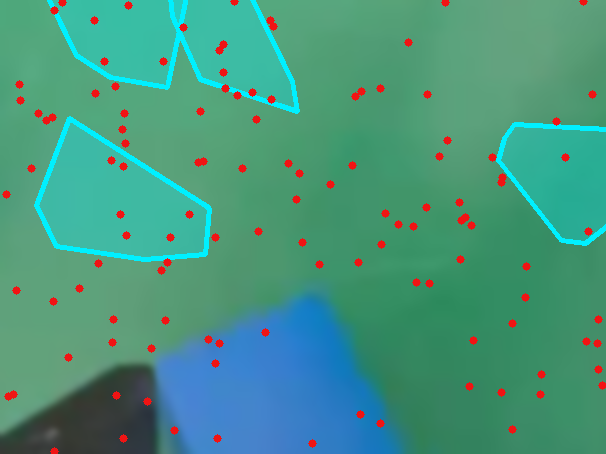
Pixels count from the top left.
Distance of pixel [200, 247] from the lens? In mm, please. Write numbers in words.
One hundred sixty-eight millimetres

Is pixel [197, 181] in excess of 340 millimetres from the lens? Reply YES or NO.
NO

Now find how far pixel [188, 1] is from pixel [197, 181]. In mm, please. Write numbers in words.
Thirty-six millimetres

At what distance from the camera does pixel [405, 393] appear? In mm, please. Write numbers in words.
One hundred sixty-three millimetres

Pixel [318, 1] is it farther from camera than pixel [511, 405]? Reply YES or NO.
YES

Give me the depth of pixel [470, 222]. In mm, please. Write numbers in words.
One hundred seventy-six millimetres

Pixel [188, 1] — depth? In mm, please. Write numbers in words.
One hundred eighty-six millimetres

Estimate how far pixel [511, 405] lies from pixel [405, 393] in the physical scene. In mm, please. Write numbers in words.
Eighteen millimetres

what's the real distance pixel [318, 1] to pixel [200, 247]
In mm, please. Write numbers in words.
Fifty-four millimetres

